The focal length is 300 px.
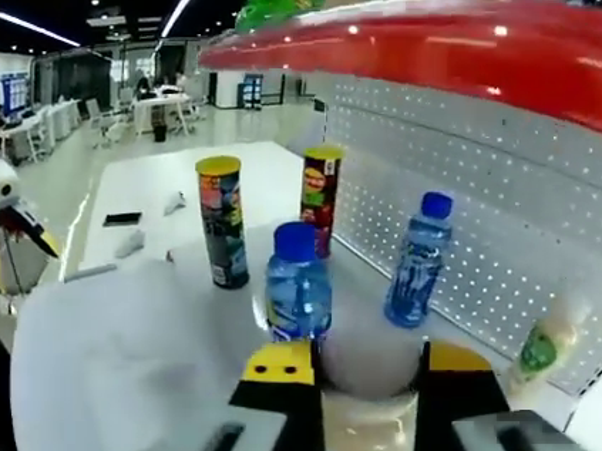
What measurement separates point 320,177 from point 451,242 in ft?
0.79

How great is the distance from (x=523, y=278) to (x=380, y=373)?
13.88 inches

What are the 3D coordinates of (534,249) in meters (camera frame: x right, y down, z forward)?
(0.293, 0.040, 0.299)

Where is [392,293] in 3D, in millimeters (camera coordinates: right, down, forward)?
(129, 102, 418)

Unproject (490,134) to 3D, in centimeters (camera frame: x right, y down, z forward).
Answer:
(24.3, -11.8, 32.1)

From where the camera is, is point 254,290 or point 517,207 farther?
point 254,290

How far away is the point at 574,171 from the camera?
0.23 meters

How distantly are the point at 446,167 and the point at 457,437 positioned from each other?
0.42 metres

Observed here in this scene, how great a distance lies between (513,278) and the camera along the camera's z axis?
0.34 metres

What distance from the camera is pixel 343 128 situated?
1.952 ft

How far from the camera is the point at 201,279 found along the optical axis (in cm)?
51.3

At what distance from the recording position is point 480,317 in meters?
0.40

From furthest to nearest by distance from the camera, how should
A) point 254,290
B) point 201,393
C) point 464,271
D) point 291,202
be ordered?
1. point 291,202
2. point 254,290
3. point 464,271
4. point 201,393

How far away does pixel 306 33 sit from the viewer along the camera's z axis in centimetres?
13.8

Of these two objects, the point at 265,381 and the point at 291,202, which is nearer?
the point at 265,381

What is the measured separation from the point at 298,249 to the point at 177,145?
5.08 meters

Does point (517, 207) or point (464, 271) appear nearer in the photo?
point (517, 207)

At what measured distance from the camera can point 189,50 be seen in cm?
611.4

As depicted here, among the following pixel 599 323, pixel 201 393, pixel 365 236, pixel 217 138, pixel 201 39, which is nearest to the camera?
pixel 599 323

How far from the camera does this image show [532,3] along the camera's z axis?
4.6 centimetres

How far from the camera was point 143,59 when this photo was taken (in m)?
5.77

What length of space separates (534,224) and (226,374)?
1.446 ft

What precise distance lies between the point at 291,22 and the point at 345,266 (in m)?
0.47
